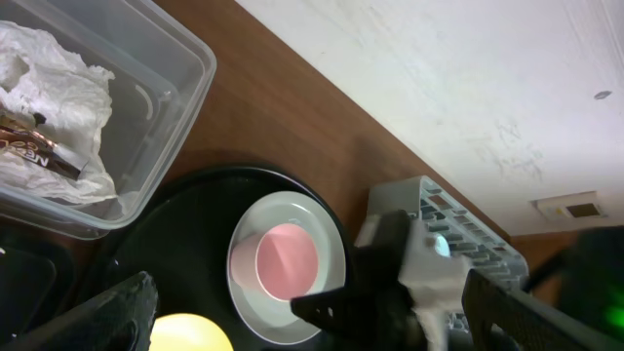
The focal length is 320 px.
### Please state the horizontal and vertical adjustment that aligns the gripper's axis with the napkin at [49, 88]. (in cm) A rough figure will do. Just the number. Use signs: + is right and down.
[-21, -2]

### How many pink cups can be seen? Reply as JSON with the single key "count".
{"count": 1}

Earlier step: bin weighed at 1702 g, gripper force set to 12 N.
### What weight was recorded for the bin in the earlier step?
1702 g

### How much lateral travel brings the tool tip in line with the spot at [23, 146] in cm? A rough figure will do. Just the number. Count right as positive.
-23

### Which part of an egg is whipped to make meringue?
the egg white

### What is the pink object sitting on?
a light grey plate

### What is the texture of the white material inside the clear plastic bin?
It is crumpled and full of wrinkles.

